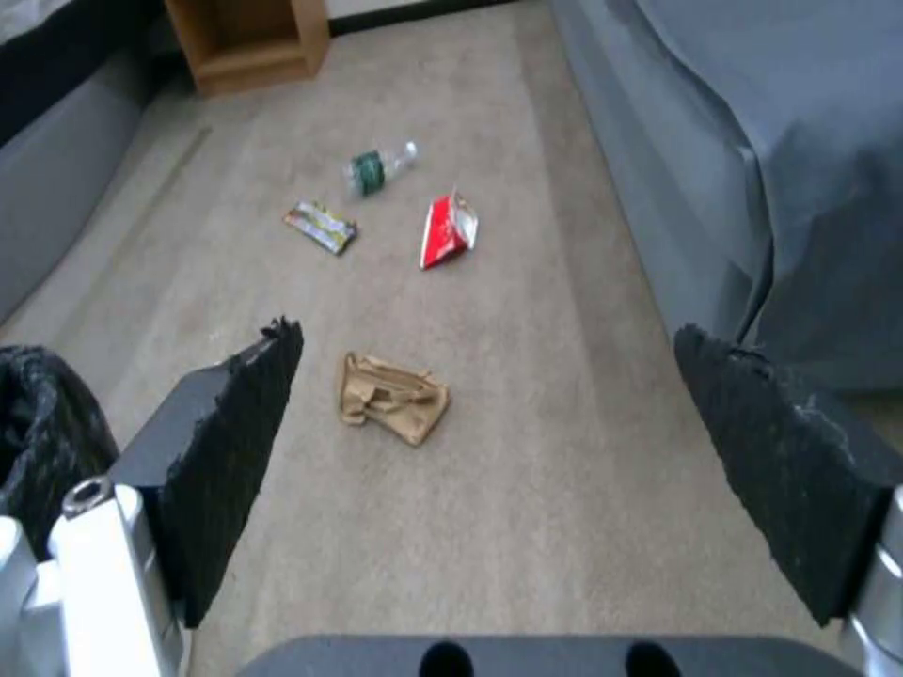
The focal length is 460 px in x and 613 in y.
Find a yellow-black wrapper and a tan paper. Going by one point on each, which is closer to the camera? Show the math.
Yellow-black wrapper: pixel (320, 225), depth ≈ 96.4 cm
Tan paper: pixel (391, 400), depth ≈ 63.7 cm
Compare the depths: 63.7 < 96.4
Closer to the camera: tan paper
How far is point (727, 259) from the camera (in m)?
0.47
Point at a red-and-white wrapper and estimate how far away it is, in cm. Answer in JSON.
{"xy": [448, 229], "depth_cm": 86.1}
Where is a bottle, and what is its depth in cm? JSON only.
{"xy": [376, 168], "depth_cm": 100.0}
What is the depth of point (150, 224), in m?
1.09
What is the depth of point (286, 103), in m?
1.42
